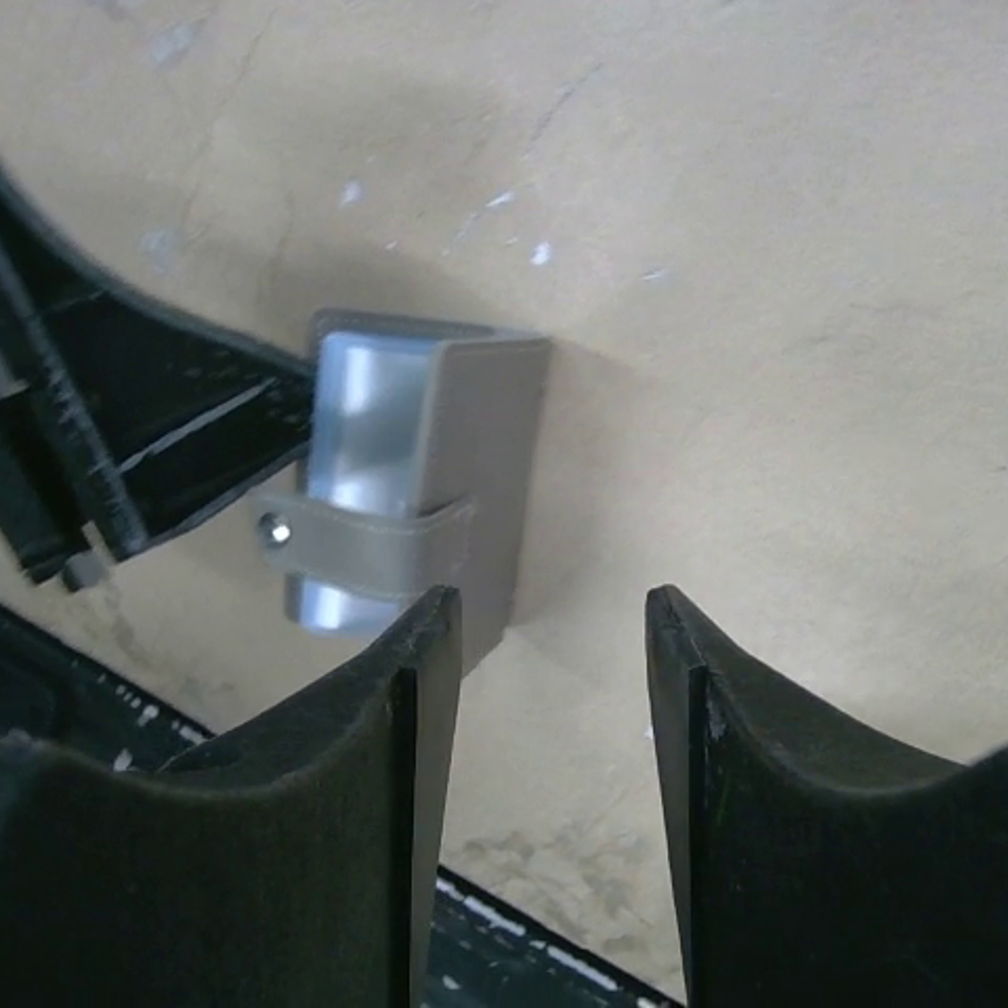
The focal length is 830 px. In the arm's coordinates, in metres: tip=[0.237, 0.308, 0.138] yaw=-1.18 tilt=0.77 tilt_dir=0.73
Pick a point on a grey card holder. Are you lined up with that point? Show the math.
Grey card holder: pixel (427, 408)
Spot straight below the gripper: (676, 500)
Error right in the picture ≈ -0.051 m
Error up in the picture ≈ 0.032 m
Picture right, in the arm's axes = (cos(yaw), sin(yaw)) = (cos(-1.18), sin(-1.18)) = (0.381, -0.925)
Picture up, in the arm's axes = (-sin(yaw), cos(yaw)) = (0.925, 0.381)
Move = error right · picture right + error up · picture up = -0.051 · (0.381, -0.925) + 0.032 · (0.925, 0.381) = (0.010, 0.059) m
New position = tip + move = (0.237, 0.308) + (0.010, 0.059) = (0.247, 0.367) m
Distance to move = √(0.010² + 0.059²) = 0.060 m
Lined up (within 0.02 m)? 0.060 ≥ 0.02, so no
